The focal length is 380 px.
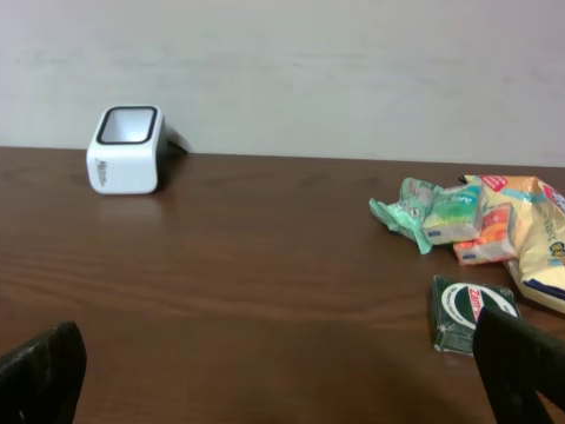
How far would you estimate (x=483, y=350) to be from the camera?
0.288 feet

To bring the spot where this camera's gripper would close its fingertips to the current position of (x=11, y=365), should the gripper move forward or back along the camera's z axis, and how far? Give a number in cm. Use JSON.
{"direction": "back", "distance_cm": 2.6}

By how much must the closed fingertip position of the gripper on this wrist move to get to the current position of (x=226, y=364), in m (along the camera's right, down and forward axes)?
(-0.039, 0.080, 0.191)

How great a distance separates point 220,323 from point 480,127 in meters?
0.49

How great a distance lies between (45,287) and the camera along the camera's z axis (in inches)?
13.69

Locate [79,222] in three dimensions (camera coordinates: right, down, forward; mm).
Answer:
(-241, 12, 444)

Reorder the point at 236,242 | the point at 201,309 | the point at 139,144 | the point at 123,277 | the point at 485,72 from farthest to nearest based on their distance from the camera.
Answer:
the point at 485,72
the point at 139,144
the point at 236,242
the point at 123,277
the point at 201,309

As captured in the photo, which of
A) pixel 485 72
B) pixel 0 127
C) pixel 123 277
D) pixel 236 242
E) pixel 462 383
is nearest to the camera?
pixel 462 383

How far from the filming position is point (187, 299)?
342 millimetres

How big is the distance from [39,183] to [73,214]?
11.9 centimetres

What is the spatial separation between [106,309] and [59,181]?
0.942 ft

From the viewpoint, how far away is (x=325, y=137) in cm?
60.2

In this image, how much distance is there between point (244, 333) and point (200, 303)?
0.05m

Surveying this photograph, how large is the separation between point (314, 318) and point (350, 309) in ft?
0.11

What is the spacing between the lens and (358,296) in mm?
353

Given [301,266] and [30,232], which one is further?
[30,232]

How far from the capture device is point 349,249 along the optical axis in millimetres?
412

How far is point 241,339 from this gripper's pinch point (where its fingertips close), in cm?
22.4

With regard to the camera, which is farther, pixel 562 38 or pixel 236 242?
pixel 562 38

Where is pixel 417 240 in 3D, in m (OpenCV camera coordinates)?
(0.143, 0.031, 0.411)

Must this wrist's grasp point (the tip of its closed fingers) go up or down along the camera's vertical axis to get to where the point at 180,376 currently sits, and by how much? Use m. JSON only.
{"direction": "down", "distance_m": 0.085}

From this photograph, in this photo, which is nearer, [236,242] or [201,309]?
[201,309]

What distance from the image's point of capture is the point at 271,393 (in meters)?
0.27

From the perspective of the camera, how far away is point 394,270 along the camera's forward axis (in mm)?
386

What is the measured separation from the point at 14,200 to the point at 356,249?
43.5cm

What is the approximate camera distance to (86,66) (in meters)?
0.56

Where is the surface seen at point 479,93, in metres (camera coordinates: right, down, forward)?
(0.285, -0.171, 0.558)
